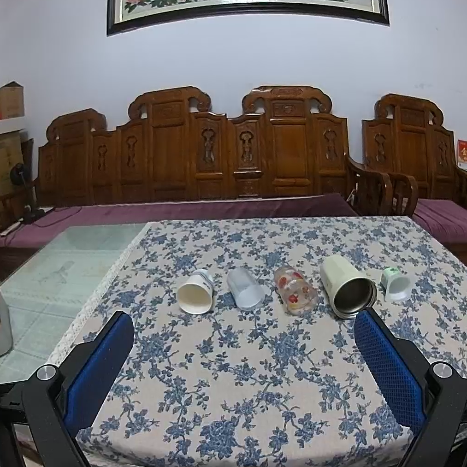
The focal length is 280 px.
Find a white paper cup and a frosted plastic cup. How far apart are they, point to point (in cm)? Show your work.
White paper cup: pixel (195, 294), depth ≈ 53.2 cm
Frosted plastic cup: pixel (245, 288), depth ≈ 55.5 cm
Offset in the image plane ≈ 9.7 cm
Depth offset = 55.5 - 53.2 = 2.3 cm
Distance = √(offset in the image plane² + depth offset²) = √(9.7² + 2.3²) = 10.0 cm
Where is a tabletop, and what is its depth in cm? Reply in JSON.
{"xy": [245, 381], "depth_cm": 39.0}
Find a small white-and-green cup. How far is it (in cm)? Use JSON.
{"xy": [396, 283], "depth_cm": 52.8}
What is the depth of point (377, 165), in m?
1.559
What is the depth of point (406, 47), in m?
1.317
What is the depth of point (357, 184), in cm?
138.4
